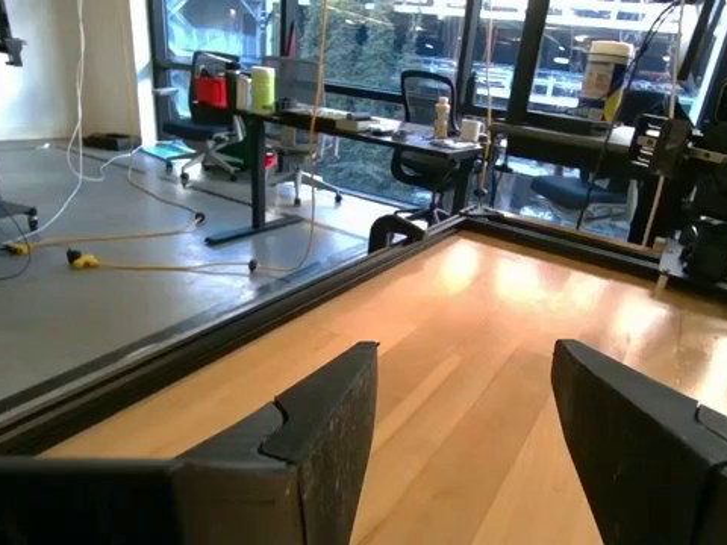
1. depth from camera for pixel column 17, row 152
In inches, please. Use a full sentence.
Looking through the camera, pixel column 17, row 152 is about 166.6 in away.
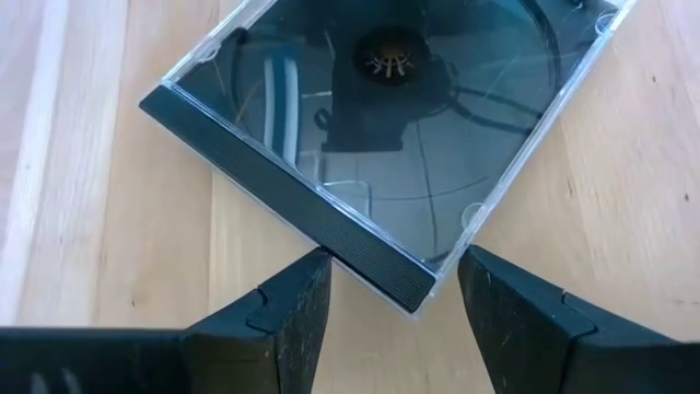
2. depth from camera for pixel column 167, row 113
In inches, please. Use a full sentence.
Looking through the camera, pixel column 167, row 113 is about 5.5 in away.
